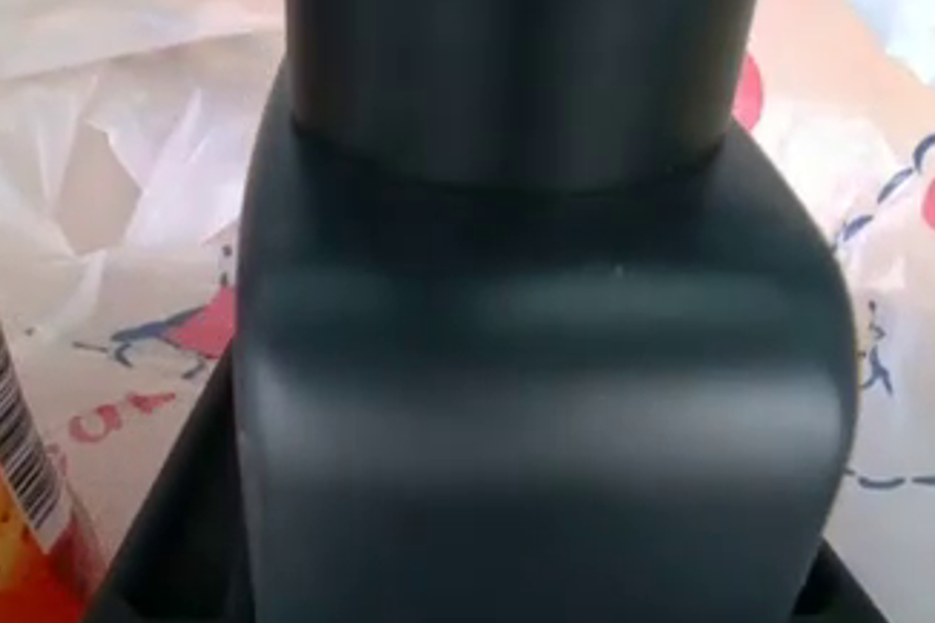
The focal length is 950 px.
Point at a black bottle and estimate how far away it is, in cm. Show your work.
Position in the image: (543, 348)
Edges: (242, 308), (847, 308)
Apparent span = 847 − 242 = 605 px
True span ≈ 3.7 cm
Distance = focal length × true span / apparent span = 950 × 3.7 / 605 = 5.8 cm
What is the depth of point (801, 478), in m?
0.057
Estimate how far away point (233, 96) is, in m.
0.248
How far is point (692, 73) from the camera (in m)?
0.062
